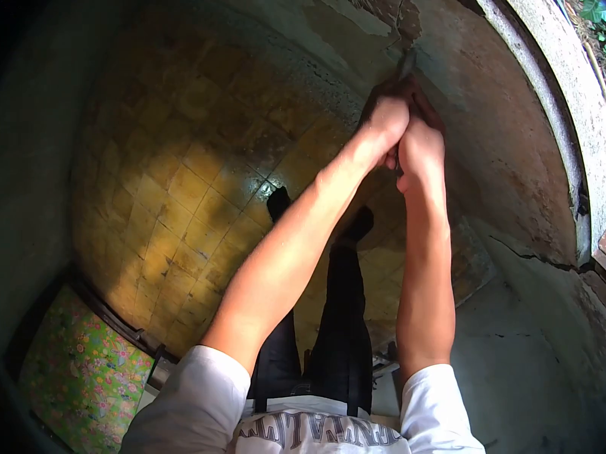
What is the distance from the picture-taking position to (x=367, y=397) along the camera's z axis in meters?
0.453

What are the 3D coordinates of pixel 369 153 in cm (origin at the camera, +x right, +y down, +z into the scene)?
(6.8, -7.8, 22.8)

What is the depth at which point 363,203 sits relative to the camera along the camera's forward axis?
3.536 feet

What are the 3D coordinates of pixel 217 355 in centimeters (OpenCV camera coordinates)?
(-8.6, 12.3, 19.0)

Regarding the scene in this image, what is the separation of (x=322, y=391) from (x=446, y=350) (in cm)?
30.7

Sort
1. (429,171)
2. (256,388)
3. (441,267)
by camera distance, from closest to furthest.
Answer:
(429,171)
(441,267)
(256,388)

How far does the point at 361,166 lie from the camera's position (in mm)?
234

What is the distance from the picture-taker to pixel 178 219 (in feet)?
3.697

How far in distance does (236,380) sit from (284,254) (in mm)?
140

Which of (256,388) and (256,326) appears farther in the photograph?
(256,388)

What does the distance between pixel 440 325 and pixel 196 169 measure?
1.092m

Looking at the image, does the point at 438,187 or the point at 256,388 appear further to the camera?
the point at 256,388

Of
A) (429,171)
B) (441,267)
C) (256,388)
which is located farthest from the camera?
(256,388)

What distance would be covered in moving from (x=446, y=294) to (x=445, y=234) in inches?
3.22

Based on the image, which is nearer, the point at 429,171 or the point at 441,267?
the point at 429,171

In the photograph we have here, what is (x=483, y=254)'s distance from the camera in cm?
108.5

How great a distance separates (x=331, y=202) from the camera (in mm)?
240

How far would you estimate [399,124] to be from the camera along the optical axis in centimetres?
21.5

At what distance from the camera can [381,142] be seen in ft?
0.731

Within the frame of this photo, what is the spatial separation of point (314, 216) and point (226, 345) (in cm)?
16.8

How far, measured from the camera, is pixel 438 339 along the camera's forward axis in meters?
0.240

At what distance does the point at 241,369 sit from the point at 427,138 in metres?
0.305

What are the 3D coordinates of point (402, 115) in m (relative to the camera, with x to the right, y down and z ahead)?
(0.104, -0.120, 0.213)
